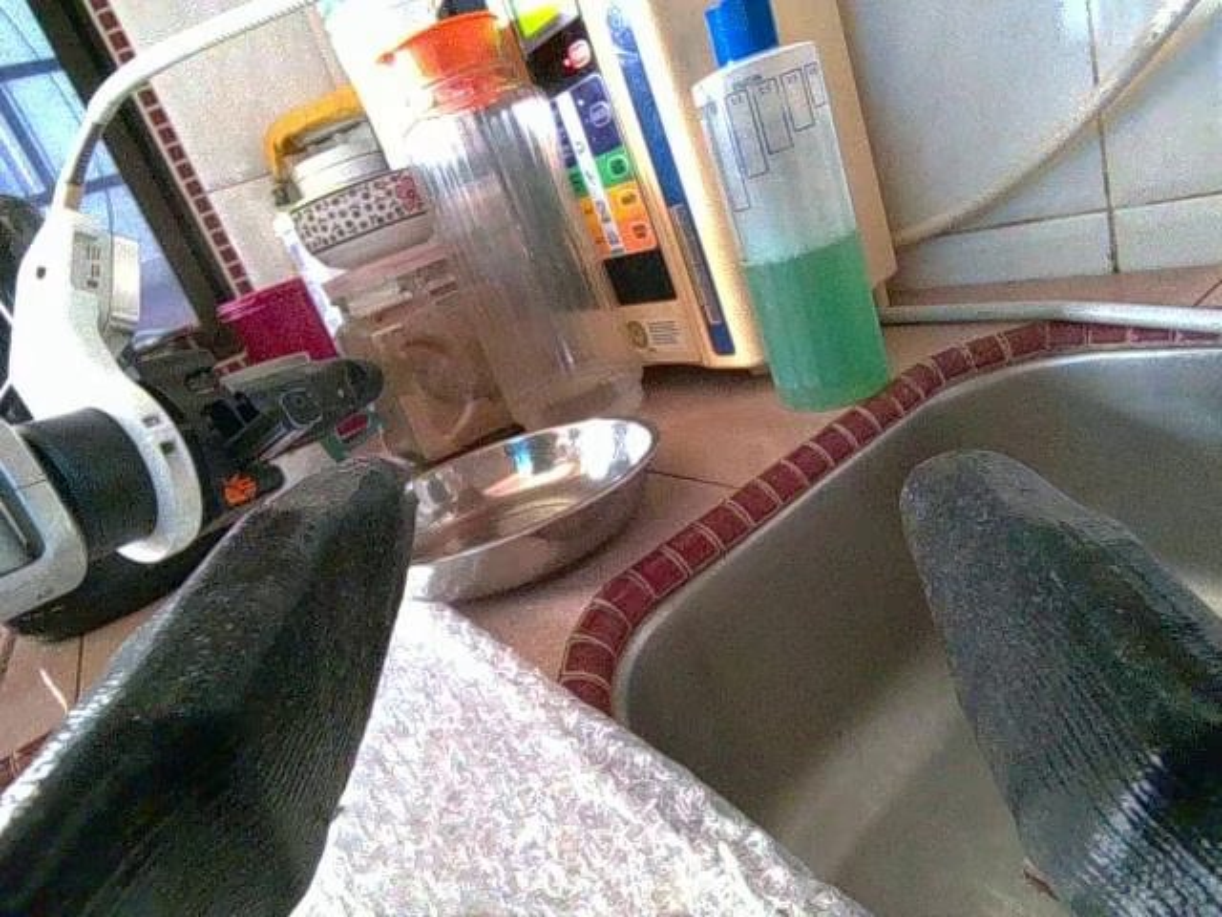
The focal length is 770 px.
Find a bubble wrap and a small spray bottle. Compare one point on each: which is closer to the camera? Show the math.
Bubble wrap: at (499, 797), depth ≈ 18.9 cm
Small spray bottle: at (766, 113), depth ≈ 34.1 cm
Depths: 18.9 < 34.1
Closer to the camera: bubble wrap
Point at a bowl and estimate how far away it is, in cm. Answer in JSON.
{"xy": [520, 507], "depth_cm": 41.5}
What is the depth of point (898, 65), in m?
0.467
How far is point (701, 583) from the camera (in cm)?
31.2
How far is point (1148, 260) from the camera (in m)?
0.413
